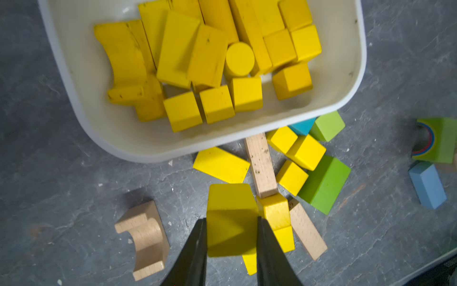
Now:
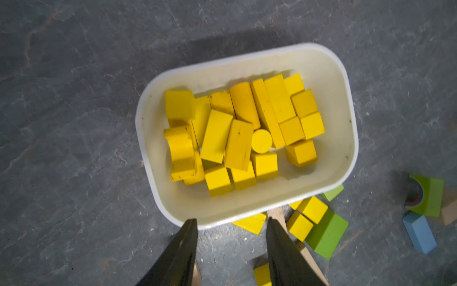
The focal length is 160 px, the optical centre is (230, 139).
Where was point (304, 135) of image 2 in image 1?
[296, 55]
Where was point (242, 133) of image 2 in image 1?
[212, 41]
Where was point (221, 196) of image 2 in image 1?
[189, 132]
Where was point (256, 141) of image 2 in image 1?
[233, 58]
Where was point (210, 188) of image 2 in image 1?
[171, 120]
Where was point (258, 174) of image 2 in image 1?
[237, 103]
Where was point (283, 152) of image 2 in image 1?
[270, 84]
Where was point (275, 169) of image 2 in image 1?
[260, 97]
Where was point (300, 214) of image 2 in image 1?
[292, 162]
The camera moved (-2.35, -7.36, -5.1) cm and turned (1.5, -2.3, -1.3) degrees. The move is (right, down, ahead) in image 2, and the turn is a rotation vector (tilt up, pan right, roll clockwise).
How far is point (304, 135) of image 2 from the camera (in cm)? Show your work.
In image 1: (296, 55)
Lens distortion: small, but non-square pixels can throw off triangulation
Depth by eye ≈ 22.0 cm
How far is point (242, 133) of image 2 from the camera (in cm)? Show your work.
In image 1: (212, 41)
Lens distortion: small, but non-square pixels can throw off triangulation
Depth by eye ≈ 20.1 cm
